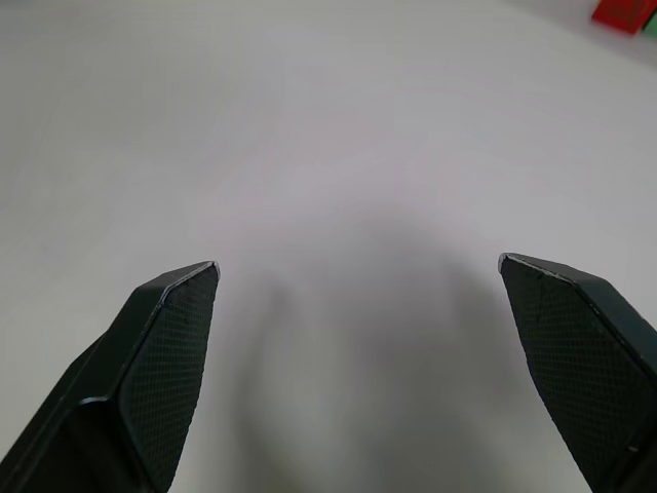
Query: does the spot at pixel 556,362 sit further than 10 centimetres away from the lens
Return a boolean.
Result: false
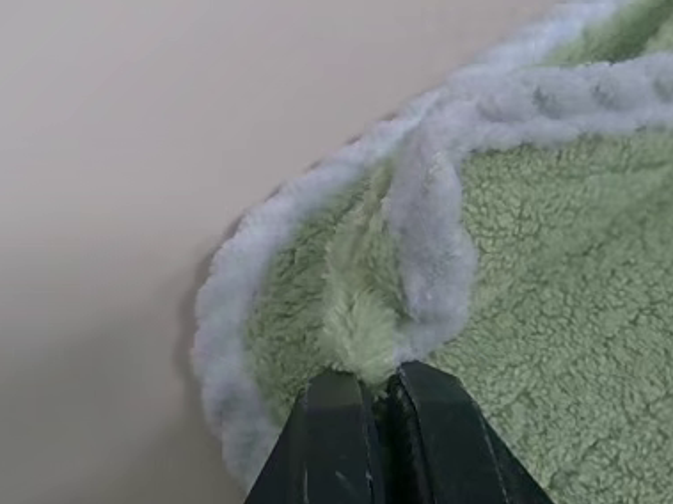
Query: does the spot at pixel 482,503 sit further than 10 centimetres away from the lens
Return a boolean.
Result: false
